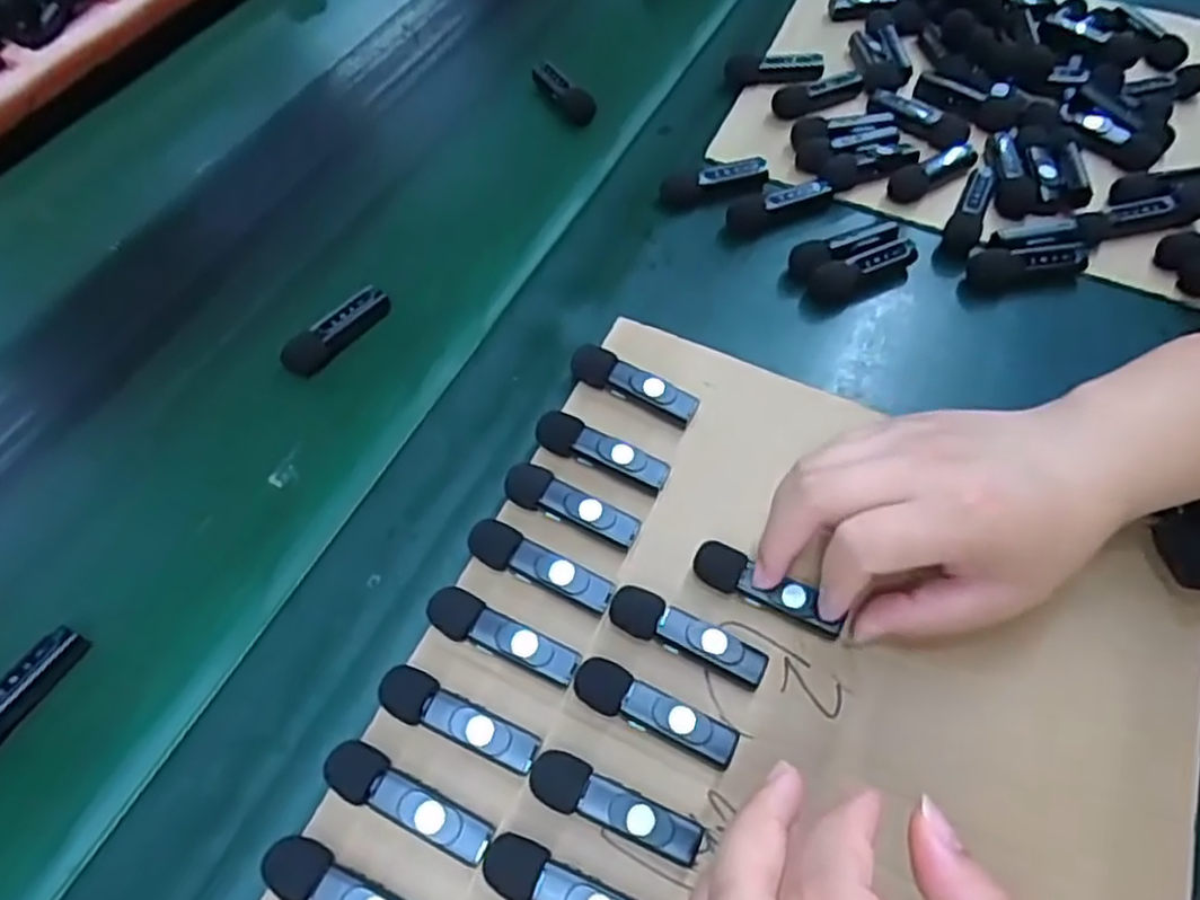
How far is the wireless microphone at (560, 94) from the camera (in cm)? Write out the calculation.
Edge pixels: (535, 66), (591, 121)
Physical size parallel to the image plane ≈ 5.3 cm
Apparent size = sqrt((591 - 535)^2 + (121 - 66)^2) = 78 px
Focal length ≈ 790 px
Depth = focal length * physical size / apparent size = 790 * 5.3 / 78 = 53.7 cm
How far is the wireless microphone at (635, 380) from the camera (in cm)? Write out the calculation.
Edge pixels: (572, 356), (695, 411)
Physical size parallel to the image plane ≈ 6.6 cm
Apparent size = sqrt((695 - 572)^2 + (411 - 356)^2) = 135 px
Depth = focal length * physical size / apparent size = 790 * 6.6 / 135 = 38.6 cm
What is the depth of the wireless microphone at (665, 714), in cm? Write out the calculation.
Edge pixels: (576, 670), (732, 757)
Physical size parallel to the image plane ≈ 6.9 cm
Apparent size = sqrt((732 - 576)^2 + (757 - 670)^2) = 179 px
Depth = focal length * physical size / apparent size = 790 * 6.9 / 179 = 30.5 cm
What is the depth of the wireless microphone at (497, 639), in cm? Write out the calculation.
Edge pixels: (429, 599), (572, 678)
Physical size parallel to the image plane ≈ 6.6 cm
Apparent size = sqrt((572 - 429)^2 + (678 - 599)^2) = 163 px
Depth = focal length * physical size / apparent size = 790 * 6.6 / 163 = 32.0 cm
